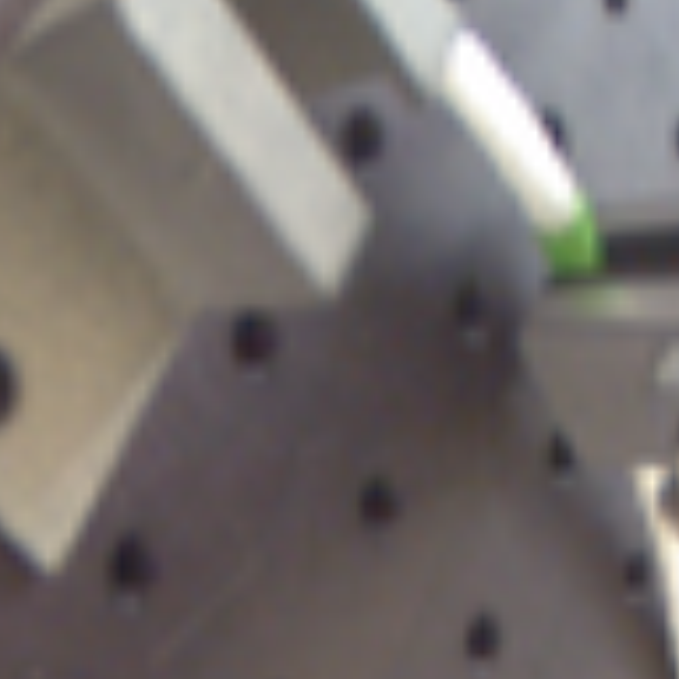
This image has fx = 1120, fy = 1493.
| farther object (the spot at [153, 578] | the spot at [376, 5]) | spot at [153, 578] |
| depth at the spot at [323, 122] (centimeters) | 14 |
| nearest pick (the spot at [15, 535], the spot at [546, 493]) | spot at [15, 535] |
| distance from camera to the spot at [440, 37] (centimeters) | 11 |
